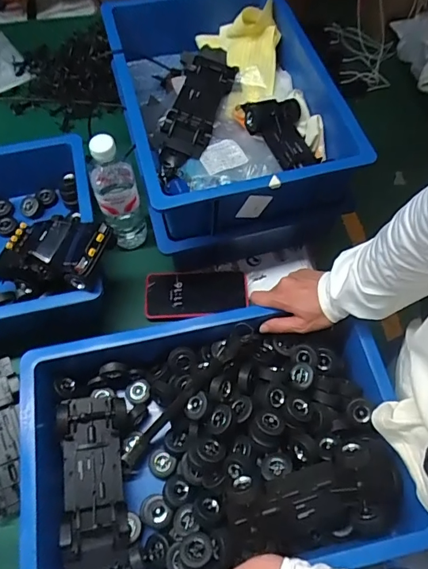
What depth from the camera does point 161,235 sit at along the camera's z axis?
654mm

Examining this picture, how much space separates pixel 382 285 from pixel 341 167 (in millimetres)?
183

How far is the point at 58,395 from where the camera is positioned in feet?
1.983

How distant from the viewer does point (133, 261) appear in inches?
30.13

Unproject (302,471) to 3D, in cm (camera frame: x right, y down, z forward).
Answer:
(10.2, 21.4, 51.8)

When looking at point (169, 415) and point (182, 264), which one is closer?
point (169, 415)

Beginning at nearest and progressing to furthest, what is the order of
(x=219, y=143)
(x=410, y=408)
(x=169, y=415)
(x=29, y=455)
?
1. (x=410, y=408)
2. (x=29, y=455)
3. (x=169, y=415)
4. (x=219, y=143)

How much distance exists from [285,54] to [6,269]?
632 mm

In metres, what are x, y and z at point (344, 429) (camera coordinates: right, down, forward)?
(0.164, 0.182, 0.566)

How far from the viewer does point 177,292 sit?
0.727m

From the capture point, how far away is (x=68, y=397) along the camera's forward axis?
60.5 cm

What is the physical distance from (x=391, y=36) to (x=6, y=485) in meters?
2.332

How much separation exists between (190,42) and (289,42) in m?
0.197

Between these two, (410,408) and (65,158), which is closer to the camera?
(410,408)

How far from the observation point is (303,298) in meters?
0.588

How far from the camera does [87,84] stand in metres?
0.930

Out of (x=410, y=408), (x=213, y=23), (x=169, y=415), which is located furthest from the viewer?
(x=213, y=23)

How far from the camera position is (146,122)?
753 mm

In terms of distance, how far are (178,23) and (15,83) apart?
38.9cm

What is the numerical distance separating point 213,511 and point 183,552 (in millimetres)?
54

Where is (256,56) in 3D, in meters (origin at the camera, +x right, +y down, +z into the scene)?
(0.074, -0.395, 0.754)

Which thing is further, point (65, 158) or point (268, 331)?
point (65, 158)

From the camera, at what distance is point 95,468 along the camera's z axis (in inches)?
22.56
